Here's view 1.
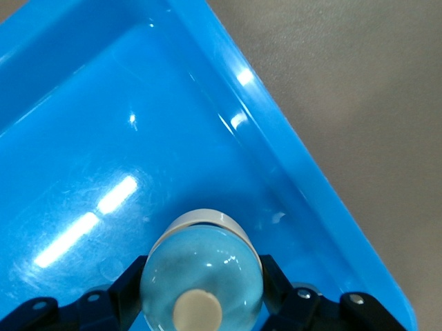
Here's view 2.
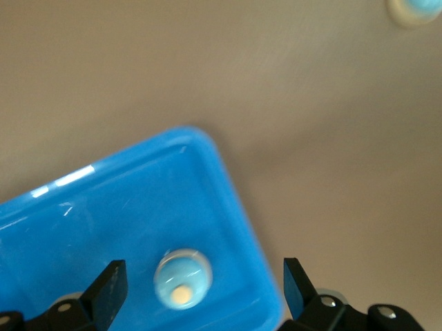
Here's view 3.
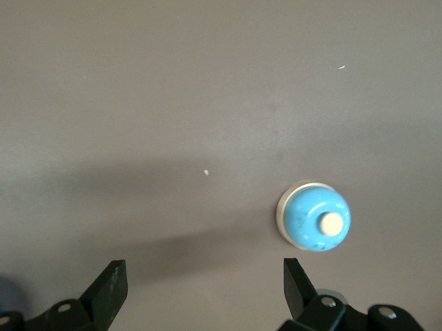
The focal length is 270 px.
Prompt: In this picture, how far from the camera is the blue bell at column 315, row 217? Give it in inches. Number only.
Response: 8.9

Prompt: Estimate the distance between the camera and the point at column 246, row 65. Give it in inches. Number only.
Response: 10.0

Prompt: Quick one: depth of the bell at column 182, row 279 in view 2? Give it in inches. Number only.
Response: 11.4

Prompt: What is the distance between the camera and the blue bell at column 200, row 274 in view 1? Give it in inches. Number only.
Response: 4.3

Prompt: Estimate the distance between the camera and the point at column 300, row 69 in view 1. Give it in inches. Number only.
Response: 6.2

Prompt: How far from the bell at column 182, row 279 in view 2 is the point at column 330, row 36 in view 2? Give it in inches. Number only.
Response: 12.6

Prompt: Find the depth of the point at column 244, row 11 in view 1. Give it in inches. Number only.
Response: 6.1

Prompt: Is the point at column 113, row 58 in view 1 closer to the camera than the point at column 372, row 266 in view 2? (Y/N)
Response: Y

